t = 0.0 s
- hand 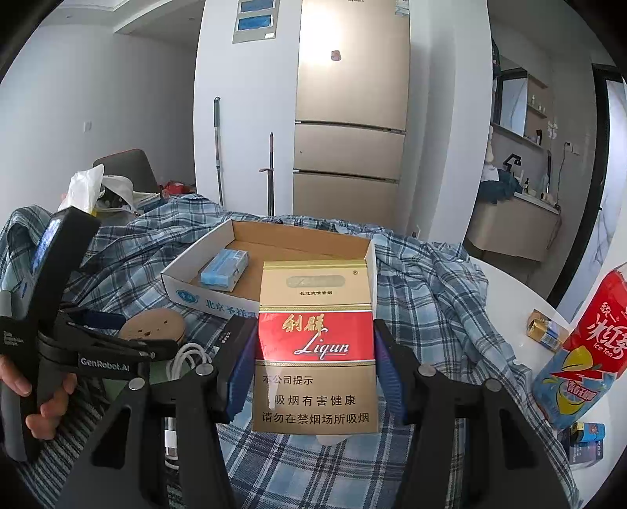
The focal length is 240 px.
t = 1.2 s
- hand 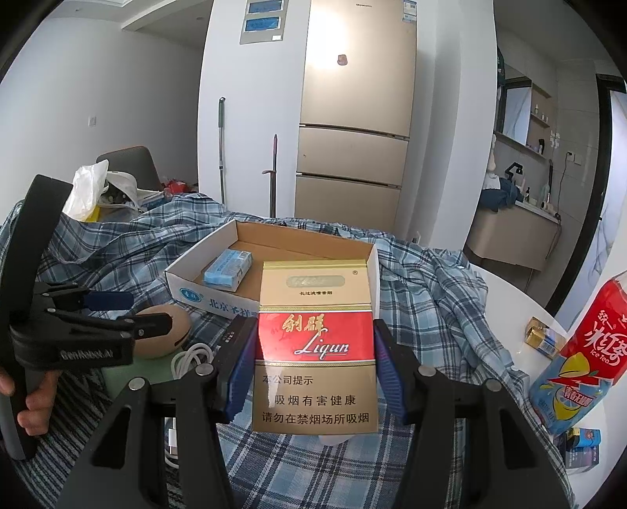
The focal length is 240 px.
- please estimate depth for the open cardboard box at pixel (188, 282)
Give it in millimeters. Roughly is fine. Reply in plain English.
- The camera is separated from the open cardboard box at pixel (188, 282) by 236 millimeters.
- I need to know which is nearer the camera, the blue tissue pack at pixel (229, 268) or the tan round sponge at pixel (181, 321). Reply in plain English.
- Measured from the camera, the closer of the blue tissue pack at pixel (229, 268) and the tan round sponge at pixel (181, 321) is the tan round sponge.
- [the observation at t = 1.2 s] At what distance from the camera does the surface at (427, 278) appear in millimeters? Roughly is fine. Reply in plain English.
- The distance from the camera to the surface at (427, 278) is 326 millimeters.
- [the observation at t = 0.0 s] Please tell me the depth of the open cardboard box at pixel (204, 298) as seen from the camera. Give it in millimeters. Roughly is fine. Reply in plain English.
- The camera sees the open cardboard box at pixel (204, 298) at a depth of 236 millimeters.
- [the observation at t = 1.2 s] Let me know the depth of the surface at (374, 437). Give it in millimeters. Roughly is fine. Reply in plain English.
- The z-distance from the camera to the surface at (374, 437) is 151 millimeters.
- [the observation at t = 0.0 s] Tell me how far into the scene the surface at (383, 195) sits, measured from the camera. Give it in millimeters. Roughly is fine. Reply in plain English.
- Relative to the camera, the surface at (383, 195) sits at a depth of 1113 millimeters.
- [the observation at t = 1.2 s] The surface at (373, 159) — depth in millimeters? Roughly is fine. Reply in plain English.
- The scene depth at the surface at (373, 159) is 1036 millimeters.
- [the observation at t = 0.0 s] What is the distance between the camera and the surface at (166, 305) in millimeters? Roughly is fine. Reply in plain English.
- Relative to the camera, the surface at (166, 305) sits at a depth of 256 millimeters.
